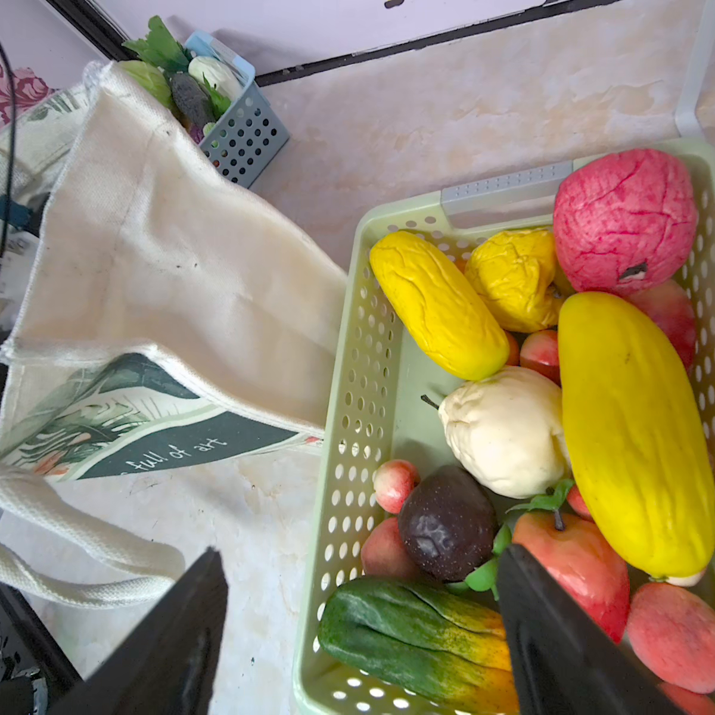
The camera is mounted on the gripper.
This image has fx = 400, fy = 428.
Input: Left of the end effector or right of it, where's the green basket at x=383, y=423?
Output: Right
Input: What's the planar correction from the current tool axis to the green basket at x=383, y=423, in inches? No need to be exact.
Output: 1 inch right; 4 inches down
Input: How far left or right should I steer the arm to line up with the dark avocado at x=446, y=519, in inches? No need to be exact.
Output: 2 inches right
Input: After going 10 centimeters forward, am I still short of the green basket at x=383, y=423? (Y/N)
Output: Y
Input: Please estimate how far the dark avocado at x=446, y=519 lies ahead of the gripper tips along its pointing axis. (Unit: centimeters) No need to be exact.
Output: 10 centimeters
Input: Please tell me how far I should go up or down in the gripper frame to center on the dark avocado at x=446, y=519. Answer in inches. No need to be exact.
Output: 4 inches down
